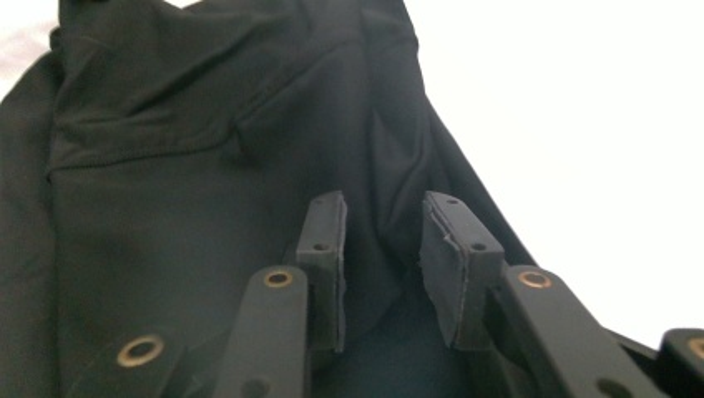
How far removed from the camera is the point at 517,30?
189 mm

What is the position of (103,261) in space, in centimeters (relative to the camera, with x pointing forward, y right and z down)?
(13.2, -9.1, 2.3)

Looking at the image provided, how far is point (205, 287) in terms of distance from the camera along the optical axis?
0.123 metres

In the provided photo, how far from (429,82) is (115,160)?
154 mm

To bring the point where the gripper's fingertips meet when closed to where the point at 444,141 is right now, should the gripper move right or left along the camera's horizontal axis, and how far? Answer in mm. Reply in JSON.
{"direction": "right", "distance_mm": 28}

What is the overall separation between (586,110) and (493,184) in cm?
6.0

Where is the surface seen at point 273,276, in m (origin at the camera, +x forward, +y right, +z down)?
(0.071, -0.015, 0.015)

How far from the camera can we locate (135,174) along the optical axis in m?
0.162

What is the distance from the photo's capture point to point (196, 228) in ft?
0.459

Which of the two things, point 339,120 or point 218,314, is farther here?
point 339,120

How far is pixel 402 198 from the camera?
121 mm

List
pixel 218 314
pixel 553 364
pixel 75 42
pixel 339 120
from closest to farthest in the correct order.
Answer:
pixel 553 364 → pixel 218 314 → pixel 339 120 → pixel 75 42

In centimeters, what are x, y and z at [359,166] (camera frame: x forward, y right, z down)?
(13.3, 0.3, -1.2)

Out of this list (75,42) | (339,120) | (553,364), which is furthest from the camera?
(75,42)

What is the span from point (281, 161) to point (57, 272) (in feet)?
0.301

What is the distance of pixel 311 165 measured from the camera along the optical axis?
14.6cm

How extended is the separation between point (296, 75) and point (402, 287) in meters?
0.109

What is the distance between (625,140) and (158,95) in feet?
0.701

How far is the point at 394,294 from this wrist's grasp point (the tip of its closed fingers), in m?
0.023

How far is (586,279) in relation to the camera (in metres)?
0.126

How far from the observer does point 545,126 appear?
0.158 metres

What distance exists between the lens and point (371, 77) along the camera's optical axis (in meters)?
0.162

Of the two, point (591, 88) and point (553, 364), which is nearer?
point (553, 364)

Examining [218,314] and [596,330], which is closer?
[596,330]

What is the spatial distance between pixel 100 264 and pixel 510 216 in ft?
0.506

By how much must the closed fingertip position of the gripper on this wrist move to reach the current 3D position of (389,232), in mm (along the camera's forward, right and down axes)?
(2, 3, 4)

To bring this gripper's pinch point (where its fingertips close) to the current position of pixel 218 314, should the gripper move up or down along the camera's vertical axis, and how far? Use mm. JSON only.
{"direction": "down", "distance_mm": 31}
